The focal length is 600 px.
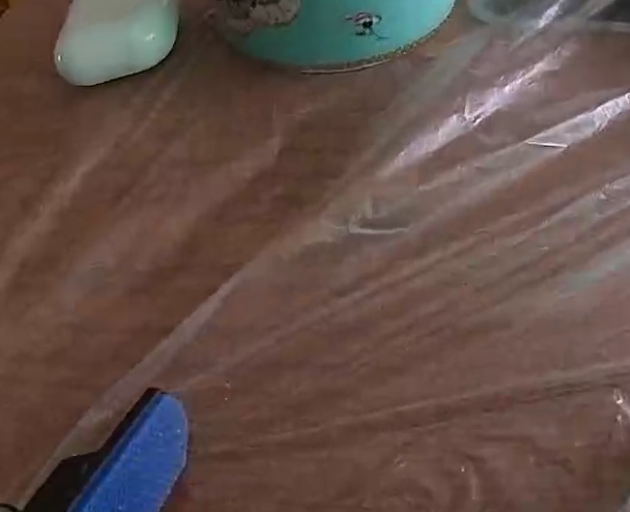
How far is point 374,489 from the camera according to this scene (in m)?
0.105

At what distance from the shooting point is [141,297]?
0.449ft

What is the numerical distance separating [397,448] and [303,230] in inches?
2.19

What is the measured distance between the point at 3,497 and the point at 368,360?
0.090 m

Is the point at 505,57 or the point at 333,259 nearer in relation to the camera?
the point at 333,259

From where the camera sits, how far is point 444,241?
0.132 meters

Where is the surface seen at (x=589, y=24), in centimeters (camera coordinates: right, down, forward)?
(8.6, -7.5, 16.6)

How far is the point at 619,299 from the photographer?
116mm

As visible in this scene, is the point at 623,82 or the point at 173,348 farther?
the point at 623,82

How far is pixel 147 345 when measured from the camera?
0.129 m

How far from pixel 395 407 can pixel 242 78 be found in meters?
0.110

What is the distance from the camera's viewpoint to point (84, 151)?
0.169 m

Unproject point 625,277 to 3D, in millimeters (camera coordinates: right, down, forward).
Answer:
(68, 5, 119)

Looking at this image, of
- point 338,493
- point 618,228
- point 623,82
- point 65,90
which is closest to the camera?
point 338,493

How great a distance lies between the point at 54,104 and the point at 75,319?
0.089 metres

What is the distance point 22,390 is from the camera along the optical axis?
0.420 ft

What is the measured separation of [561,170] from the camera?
0.449ft

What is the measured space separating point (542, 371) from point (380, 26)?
10.5 centimetres

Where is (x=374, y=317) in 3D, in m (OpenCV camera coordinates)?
(0.012, 0.013, 0.124)

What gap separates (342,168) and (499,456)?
0.079 meters

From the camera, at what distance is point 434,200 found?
138 millimetres

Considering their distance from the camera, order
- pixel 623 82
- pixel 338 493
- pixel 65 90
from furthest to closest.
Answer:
1. pixel 65 90
2. pixel 623 82
3. pixel 338 493

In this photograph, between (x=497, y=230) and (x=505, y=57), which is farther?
(x=505, y=57)
